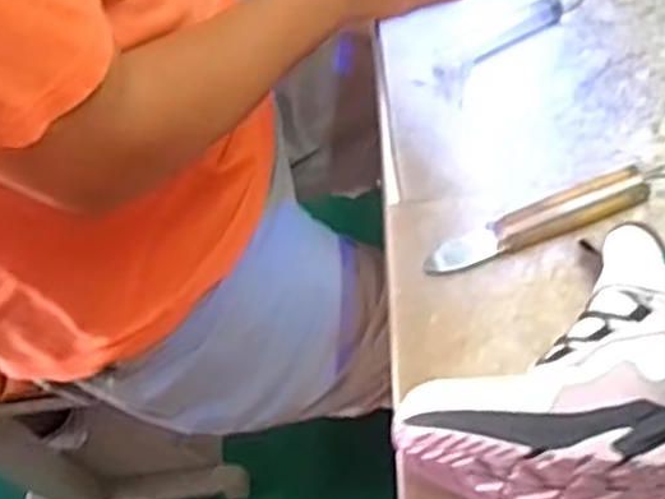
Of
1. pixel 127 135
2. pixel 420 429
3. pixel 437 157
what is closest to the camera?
pixel 420 429

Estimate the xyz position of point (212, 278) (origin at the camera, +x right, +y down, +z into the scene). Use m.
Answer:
(-0.101, 0.022, 0.741)

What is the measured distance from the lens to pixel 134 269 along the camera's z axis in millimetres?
706

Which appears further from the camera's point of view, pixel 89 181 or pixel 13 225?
pixel 13 225

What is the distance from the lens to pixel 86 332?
2.356 ft

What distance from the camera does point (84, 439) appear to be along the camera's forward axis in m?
1.075

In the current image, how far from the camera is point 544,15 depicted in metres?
0.647

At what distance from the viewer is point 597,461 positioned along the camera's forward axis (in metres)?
0.402

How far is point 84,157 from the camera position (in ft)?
1.662

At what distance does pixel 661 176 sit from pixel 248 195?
14.06 inches

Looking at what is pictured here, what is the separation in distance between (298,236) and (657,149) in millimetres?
340

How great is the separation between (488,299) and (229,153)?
1.005 ft

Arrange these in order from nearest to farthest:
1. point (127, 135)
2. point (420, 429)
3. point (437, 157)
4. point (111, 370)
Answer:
point (420, 429)
point (127, 135)
point (437, 157)
point (111, 370)

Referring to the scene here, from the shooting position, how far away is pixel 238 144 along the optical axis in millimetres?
768

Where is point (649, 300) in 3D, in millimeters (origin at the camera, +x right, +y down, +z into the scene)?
(185, 30, 482)

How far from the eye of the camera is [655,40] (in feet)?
2.092

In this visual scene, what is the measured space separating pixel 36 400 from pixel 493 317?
0.492 metres

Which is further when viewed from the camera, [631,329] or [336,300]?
[336,300]

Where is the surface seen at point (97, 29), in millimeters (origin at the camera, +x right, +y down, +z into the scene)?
(-133, -126, 480)

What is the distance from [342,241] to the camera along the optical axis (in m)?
0.837

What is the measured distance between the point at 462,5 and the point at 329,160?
31.1cm

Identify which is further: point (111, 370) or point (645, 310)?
point (111, 370)

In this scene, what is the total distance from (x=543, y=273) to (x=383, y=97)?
0.628 feet
